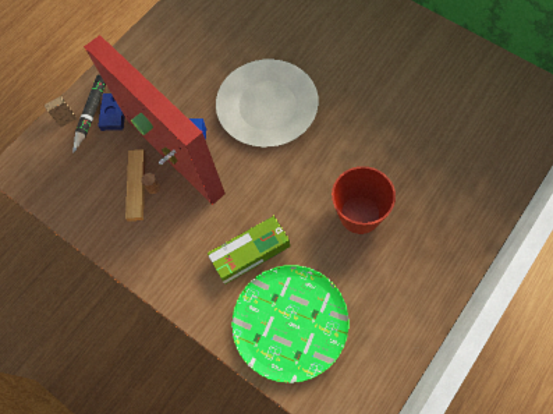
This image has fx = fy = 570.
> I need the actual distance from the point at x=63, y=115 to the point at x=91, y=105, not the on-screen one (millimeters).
47 millimeters
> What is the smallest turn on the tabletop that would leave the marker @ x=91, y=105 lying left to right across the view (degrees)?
78°
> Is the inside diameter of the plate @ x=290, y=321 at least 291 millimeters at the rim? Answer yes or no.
no
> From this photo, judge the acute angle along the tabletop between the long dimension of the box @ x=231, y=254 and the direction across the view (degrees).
30°
